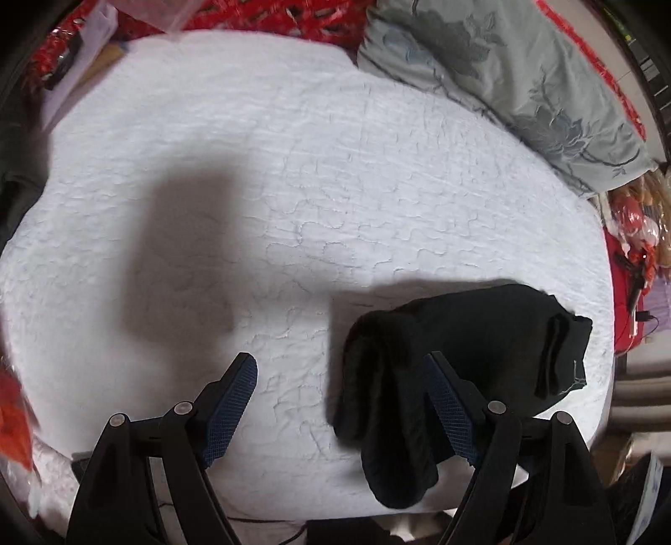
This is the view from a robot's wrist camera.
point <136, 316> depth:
15.5 centimeters
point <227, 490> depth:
14.6 centimeters
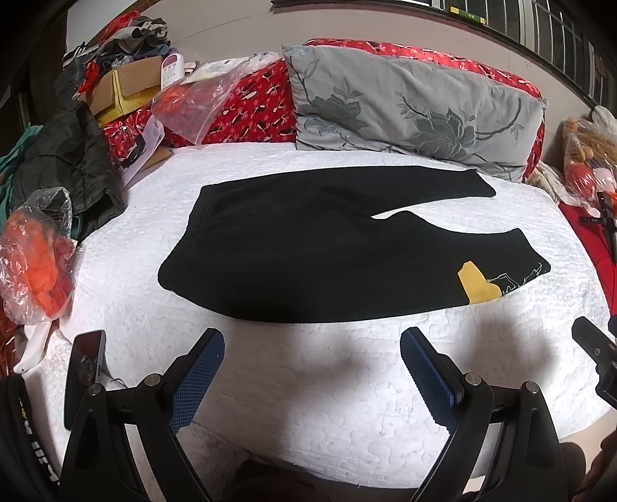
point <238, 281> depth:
28.6 centimeters
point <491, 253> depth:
29.7 centimeters
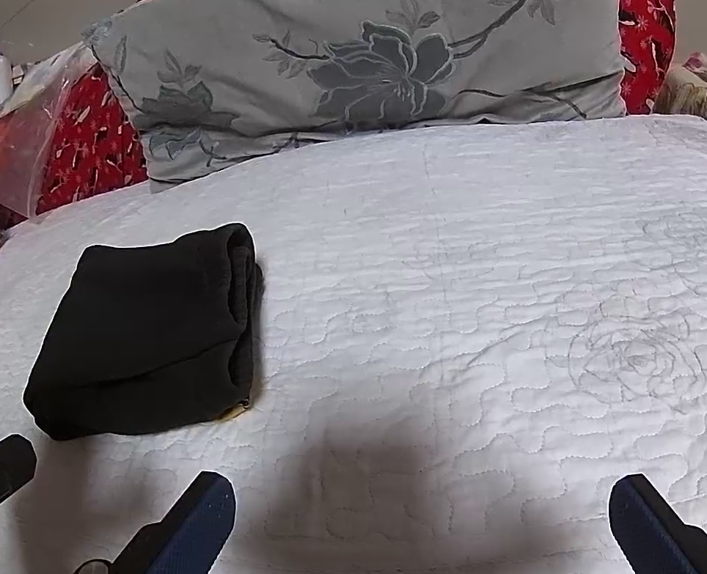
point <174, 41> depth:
46.8 centimeters
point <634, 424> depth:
19.9 centimeters
